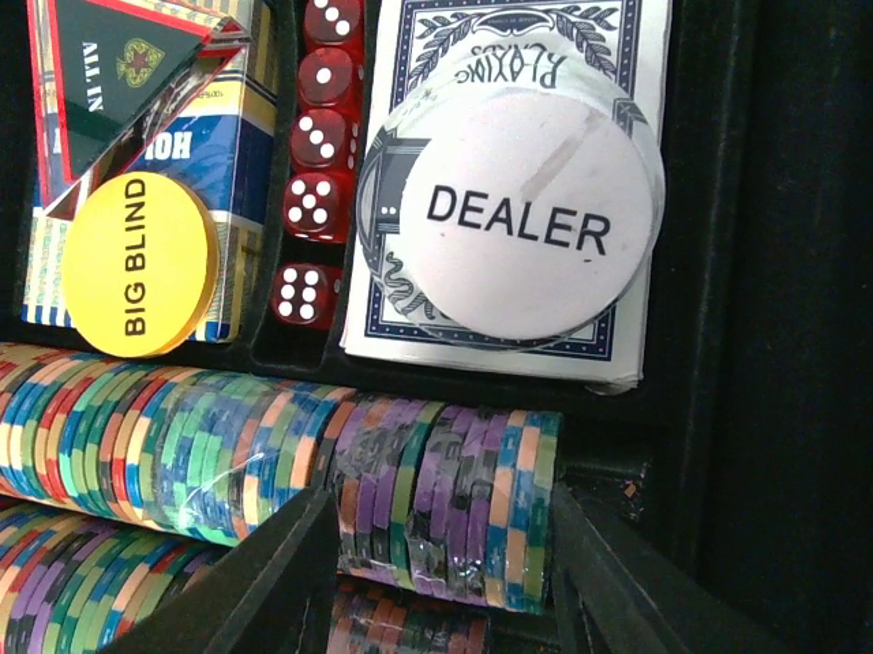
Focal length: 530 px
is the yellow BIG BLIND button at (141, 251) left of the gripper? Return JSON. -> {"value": true}
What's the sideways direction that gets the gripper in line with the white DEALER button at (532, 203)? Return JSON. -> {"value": "right"}
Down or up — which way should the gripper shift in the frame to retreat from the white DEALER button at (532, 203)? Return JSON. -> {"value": "down"}
